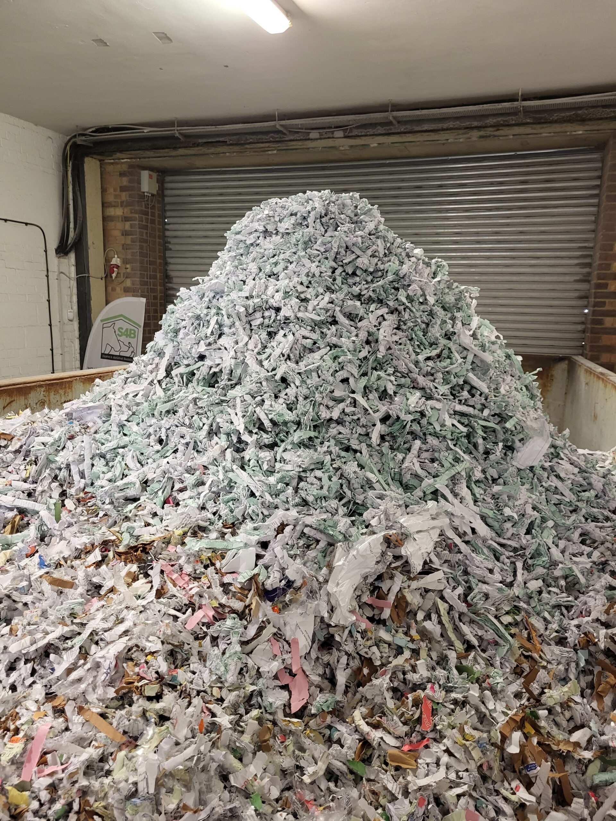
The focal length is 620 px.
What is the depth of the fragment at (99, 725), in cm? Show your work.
Edge pixels: (78, 706), (124, 741)
Actual span ≈ 8.4 cm
Apparent span = √((124 - 78)² + (741 - 706)²) = 58 px
Distance = focal length × actual span / apparent span = 620 × 8.4 / 58 = 89.8 cm
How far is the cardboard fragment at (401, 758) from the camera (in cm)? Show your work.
Edge pixels: (386, 755), (416, 762)
Actual span ≈ 4.2 cm
Apparent span = √((416 - 386)² + (762 - 755)²) = 31 px
Distance = focal length × actual span / apparent span = 620 × 4.2 / 31 = 84.0 cm
